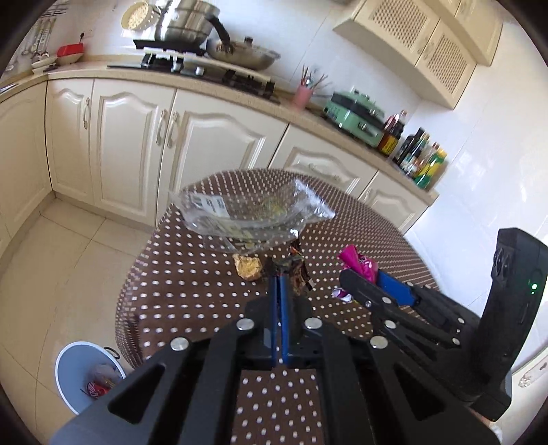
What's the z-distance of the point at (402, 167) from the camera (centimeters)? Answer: 88.2 cm
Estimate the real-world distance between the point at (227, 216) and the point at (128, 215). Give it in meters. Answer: 0.904 m
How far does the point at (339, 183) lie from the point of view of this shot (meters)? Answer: 0.786 m
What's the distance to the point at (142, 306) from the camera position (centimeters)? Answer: 13.5 cm
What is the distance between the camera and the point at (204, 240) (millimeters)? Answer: 210 mm
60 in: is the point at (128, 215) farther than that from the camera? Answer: no
